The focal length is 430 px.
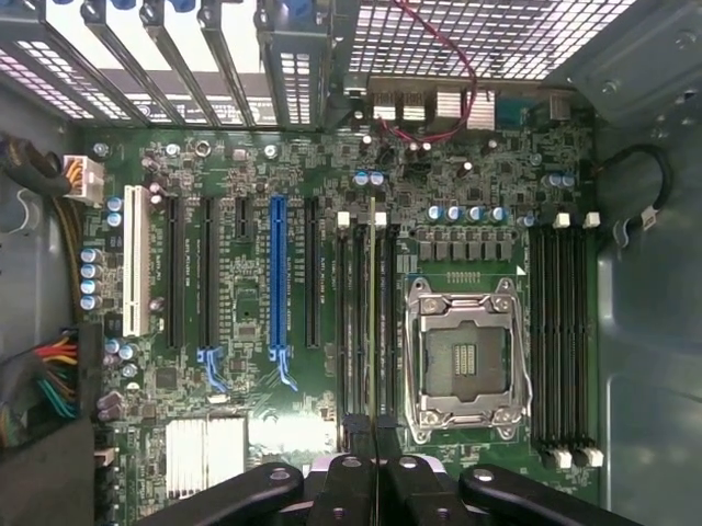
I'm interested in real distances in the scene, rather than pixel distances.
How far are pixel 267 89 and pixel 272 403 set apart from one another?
0.180 metres

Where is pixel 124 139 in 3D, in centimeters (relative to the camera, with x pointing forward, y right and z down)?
(26.2, -13.8, -7.9)

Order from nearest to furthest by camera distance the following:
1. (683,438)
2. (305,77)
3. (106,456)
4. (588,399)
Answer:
(305,77), (683,438), (106,456), (588,399)

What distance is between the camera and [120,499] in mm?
257

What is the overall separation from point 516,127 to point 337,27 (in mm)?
148

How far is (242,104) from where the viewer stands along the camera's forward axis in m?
0.232

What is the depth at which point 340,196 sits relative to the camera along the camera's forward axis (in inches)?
10.76

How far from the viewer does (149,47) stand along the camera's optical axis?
17.4cm

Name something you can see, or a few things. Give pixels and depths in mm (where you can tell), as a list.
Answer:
- open CPU socket [466,355]: 275 mm
- ram [373,318]

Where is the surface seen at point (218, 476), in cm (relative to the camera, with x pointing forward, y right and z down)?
(25.5, -7.8, 12.4)

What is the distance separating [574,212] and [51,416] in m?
0.333

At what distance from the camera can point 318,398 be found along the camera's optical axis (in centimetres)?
26.8

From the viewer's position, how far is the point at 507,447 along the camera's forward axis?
0.279 metres

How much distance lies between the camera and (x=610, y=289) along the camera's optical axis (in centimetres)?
28.2

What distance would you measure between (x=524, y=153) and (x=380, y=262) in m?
0.122

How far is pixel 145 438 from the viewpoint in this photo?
259mm

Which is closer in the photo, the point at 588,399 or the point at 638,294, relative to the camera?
the point at 638,294

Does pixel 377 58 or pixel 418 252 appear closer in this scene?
pixel 377 58
